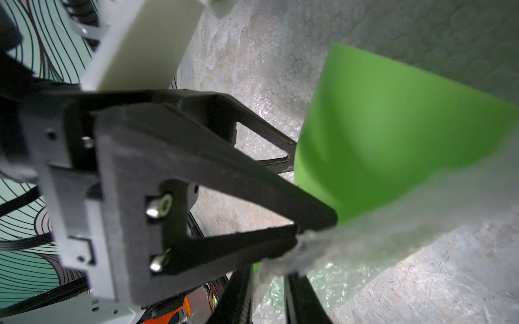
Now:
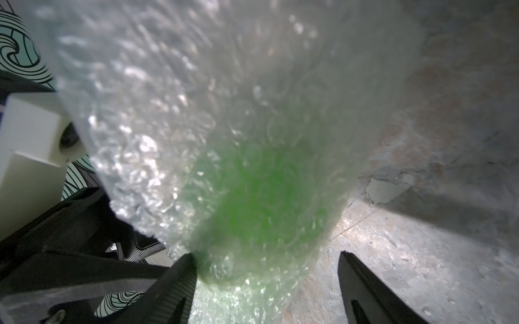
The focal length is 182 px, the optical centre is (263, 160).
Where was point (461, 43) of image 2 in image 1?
out of view
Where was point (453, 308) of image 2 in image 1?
out of view
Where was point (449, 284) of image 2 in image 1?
out of view
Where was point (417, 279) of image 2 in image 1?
out of view
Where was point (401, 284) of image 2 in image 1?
out of view
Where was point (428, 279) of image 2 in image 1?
out of view
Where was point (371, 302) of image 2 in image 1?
on the gripper
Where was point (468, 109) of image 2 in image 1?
out of view
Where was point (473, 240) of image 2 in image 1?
out of view
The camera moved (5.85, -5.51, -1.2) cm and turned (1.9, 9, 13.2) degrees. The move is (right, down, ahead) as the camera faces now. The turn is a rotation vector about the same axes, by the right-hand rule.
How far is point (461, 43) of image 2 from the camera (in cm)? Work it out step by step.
In image 1: out of view, so can't triangulate
Estimated depth ≈ 7.3 cm
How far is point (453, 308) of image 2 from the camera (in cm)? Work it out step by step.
In image 1: out of view, so can't triangulate
Estimated depth ≈ 9.8 cm
